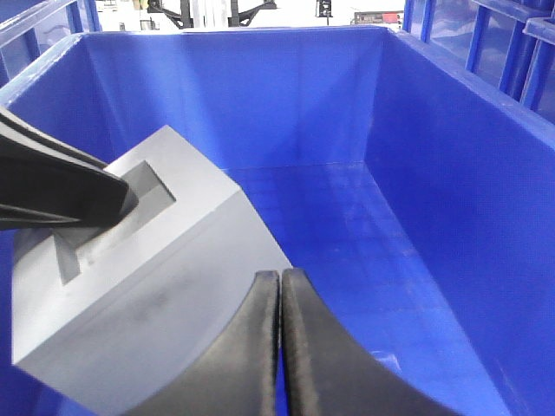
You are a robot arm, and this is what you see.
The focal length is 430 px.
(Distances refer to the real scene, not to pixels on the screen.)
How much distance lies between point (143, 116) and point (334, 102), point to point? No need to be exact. 23 centimetres
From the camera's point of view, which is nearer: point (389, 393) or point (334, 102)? point (389, 393)
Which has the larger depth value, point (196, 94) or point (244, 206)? point (196, 94)
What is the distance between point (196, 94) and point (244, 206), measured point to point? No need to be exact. 36 centimetres
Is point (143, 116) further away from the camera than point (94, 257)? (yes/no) yes
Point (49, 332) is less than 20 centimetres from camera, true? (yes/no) yes
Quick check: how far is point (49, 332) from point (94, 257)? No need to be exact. 5 centimetres
